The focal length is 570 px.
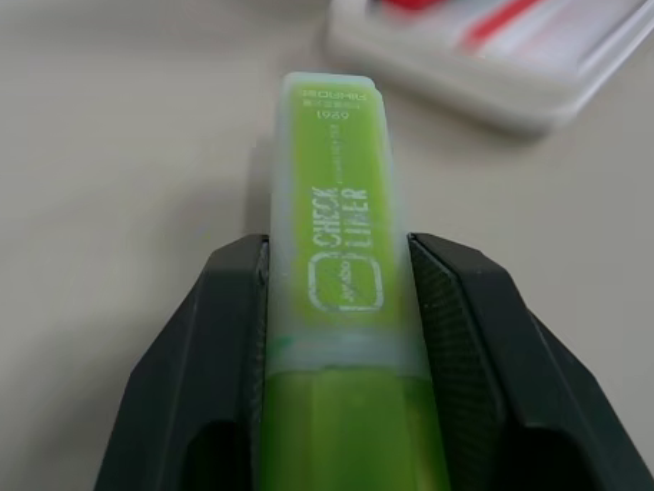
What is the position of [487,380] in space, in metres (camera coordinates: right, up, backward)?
(0.018, -0.015, -0.065)

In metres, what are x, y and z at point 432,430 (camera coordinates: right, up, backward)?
(0.014, -0.025, -0.077)

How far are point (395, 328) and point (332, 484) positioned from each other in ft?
0.080

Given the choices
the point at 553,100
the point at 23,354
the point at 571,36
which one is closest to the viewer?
the point at 23,354

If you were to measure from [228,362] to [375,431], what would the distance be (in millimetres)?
22

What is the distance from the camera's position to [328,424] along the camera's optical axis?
0.074 m

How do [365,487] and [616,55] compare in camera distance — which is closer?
[365,487]

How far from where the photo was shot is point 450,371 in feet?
0.247

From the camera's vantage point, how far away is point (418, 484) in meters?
0.071

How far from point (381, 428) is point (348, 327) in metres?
0.016

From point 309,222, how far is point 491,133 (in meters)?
0.086

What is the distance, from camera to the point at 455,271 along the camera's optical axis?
0.265 feet

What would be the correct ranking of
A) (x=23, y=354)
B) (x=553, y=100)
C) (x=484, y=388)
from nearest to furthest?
(x=484, y=388) < (x=23, y=354) < (x=553, y=100)

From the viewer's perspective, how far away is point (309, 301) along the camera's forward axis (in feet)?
0.285

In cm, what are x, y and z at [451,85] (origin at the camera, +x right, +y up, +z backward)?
(3.8, 4.9, -17.2)

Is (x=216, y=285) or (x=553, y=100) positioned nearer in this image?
(x=216, y=285)

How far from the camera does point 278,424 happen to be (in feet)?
0.249

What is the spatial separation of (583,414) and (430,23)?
170 millimetres

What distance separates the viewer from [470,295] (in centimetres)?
7.6

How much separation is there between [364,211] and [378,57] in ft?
0.308

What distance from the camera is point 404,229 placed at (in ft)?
0.339

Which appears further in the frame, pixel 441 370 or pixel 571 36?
pixel 571 36

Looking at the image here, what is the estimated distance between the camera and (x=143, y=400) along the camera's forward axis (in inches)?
2.49
